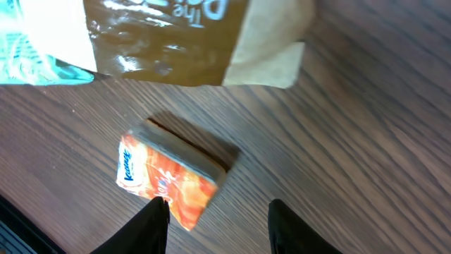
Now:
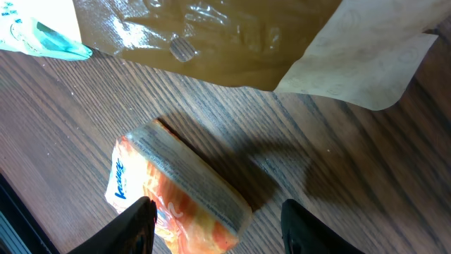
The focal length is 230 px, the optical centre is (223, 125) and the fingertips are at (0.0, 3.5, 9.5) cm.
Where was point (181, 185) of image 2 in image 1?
[173, 157]
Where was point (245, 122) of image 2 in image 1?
[210, 109]
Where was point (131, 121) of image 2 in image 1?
[127, 124]
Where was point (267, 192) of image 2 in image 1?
[233, 156]
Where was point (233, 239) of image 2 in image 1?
[213, 187]
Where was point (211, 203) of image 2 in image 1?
[195, 166]
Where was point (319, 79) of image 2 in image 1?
[247, 74]
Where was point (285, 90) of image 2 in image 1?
[229, 83]
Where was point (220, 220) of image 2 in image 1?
[203, 176]
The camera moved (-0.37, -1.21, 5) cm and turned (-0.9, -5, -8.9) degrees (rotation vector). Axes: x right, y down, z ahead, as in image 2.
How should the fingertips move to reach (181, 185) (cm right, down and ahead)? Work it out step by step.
Same point in image 1: (173, 157)
Lens distortion: small
With the camera's turn undone = (173, 157) rotated by (0.9, 5, 8.9) degrees = (190, 146)
Shift in y = 146 − 185 = -39 px
Pixels from centre = 146 − 125 = 21 px
Depth = (focal length × move down − pixels from centre × move ahead) ÷ shift = (230 × (-1.21) − 21 × 5) ÷ (-39) = (-278.3 − 105) ÷ (-39) = -383.3 ÷ (-39) = 9.8 cm
Right of the camera = (x − centre x) × depth ÷ focal length = (181 − 223) × 9.8 ÷ 230 = -1.8 cm
Down from the camera = (y − centre y) × depth ÷ focal length = (185 − 125) × 9.8 ÷ 230 = 2.6 cm
Offset = (right, down, depth) − fingertips = (-1.8, 2.6, 9.8) − (0.0, 3.5, 9.5) = (-1.8, -0.9, 0.3) cm
Between the fingers? maybe
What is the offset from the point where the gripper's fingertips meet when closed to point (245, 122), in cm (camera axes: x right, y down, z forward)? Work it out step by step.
Same point in image 1: (210, 109)
Lens distortion: small
With the camera's turn undone = (210, 109) rotated by (0.9, 5, 8.9) degrees = (233, 105)
Shift in y = 105 − 122 = -17 px
Pixels from centre = 105 − 125 = -20 px
Depth = (focal length × move down − pixels from centre × move ahead) ÷ shift = (230 × (-1.21) − (-20) × 5) ÷ (-17) = (-278.3 − (-100)) ÷ (-17) = -178.3 ÷ (-17) = 10.5 cm
Right of the camera = (x − centre x) × depth ÷ focal length = (245 − 223) × 10.5 ÷ 230 = 1.0 cm
Down from the camera = (y − centre y) × depth ÷ focal length = (122 − 125) × 10.5 ÷ 230 = -0.1 cm
Offset = (right, down, depth) − fingertips = (1.0, -0.1, 10.5) − (0.0, 3.5, 9.5) = (1.0, -3.6, 1.0) cm
Between the fingers? no
